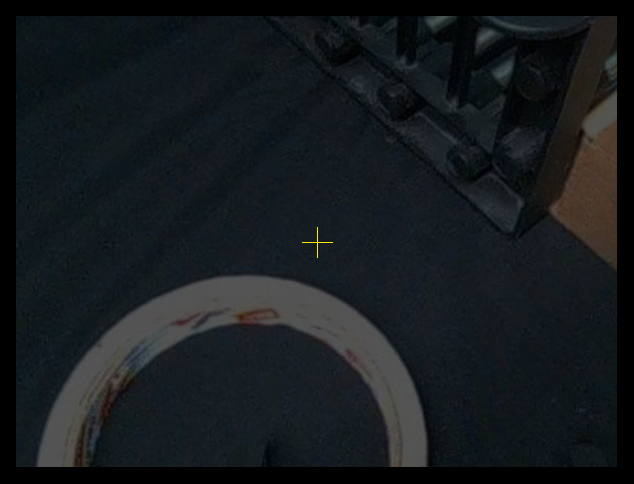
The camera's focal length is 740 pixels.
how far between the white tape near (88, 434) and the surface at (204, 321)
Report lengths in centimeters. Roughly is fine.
4 centimeters
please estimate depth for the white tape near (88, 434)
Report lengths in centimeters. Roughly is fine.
19 centimeters
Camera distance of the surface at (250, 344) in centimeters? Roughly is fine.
20 centimeters
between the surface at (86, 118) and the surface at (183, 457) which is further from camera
the surface at (86, 118)
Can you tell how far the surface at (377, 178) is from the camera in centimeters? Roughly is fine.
23 centimeters
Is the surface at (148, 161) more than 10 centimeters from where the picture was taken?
yes
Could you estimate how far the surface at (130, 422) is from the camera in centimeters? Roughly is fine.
19 centimeters
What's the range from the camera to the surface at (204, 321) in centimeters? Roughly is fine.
20 centimeters
